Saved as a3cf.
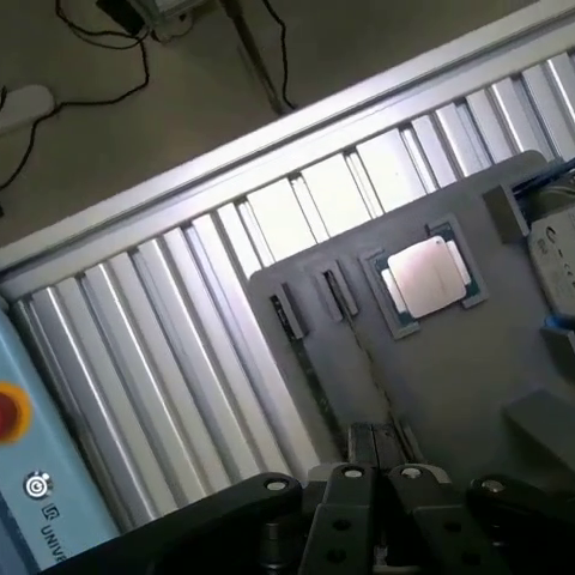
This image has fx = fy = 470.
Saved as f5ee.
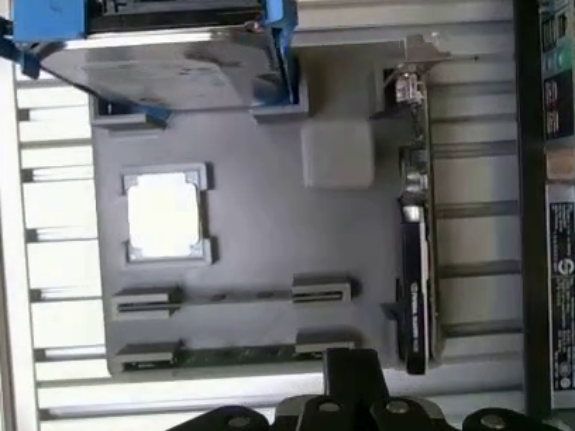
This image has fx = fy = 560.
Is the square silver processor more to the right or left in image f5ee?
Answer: left
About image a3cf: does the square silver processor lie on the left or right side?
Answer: right
